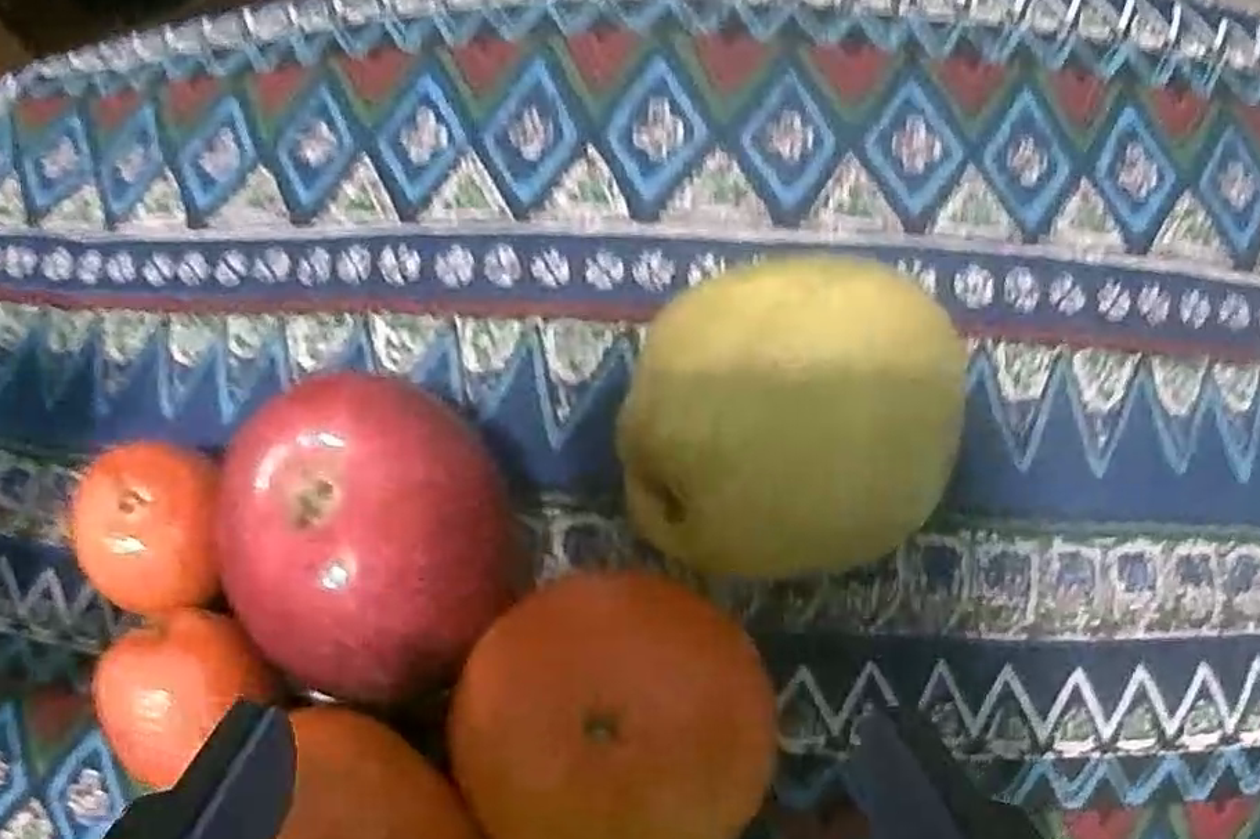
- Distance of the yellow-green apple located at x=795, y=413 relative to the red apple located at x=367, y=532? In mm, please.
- around 85 mm
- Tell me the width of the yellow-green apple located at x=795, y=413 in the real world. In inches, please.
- around 2.8 in
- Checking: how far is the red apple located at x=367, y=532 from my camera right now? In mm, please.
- around 164 mm
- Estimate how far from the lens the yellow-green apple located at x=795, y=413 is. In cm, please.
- around 15.3 cm
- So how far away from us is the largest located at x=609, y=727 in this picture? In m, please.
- around 0.148 m
